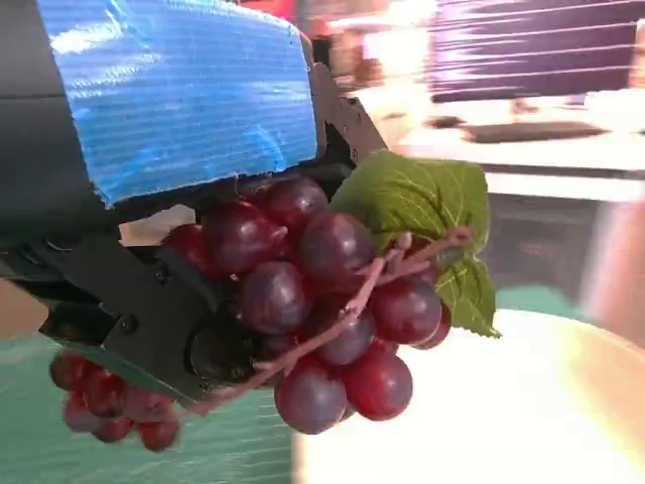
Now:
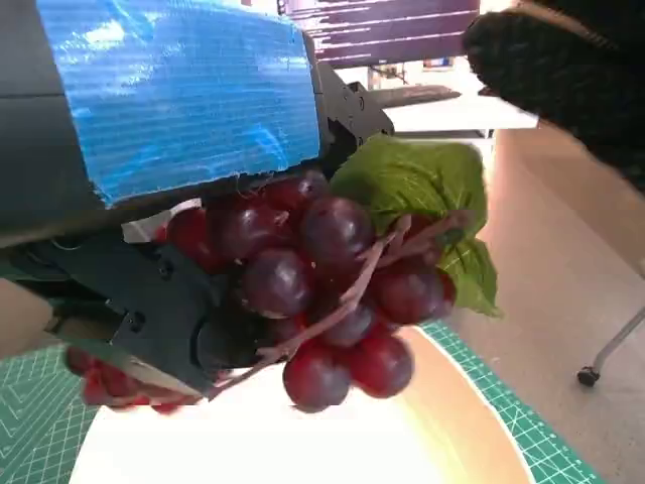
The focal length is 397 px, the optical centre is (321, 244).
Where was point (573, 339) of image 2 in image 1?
out of view
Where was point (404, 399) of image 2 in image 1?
[623, 432]
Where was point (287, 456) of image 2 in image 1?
[490, 458]
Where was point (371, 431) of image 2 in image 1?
[583, 456]
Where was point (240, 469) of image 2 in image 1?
[442, 459]
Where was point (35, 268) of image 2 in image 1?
on the gripper
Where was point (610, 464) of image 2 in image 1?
out of view
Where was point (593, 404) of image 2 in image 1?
out of view
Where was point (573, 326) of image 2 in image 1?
out of view
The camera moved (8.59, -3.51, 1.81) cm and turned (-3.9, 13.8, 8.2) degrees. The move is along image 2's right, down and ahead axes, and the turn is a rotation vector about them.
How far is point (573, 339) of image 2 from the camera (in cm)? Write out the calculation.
Same point in image 1: out of view, so can't triangulate
Depth ≈ 115.9 cm
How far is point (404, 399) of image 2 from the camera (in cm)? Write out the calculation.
Same point in image 1: (623, 432)
Lens distortion: small
Without the rotation = (623, 432) rotated by (3.9, -13.8, -8.2) degrees = (506, 346)
Shift in x = 506 - 404 = 102 px
Pixels from centre = 506 - 321 = 185 px
Depth = (focal length · move right - pixels from centre · move ahead) / shift = (397 · 8.59 - 185 · 1.81) / 102 = (3410.23 - 334.85) / 102 = 3075.38 / 102 = 30.2 cm
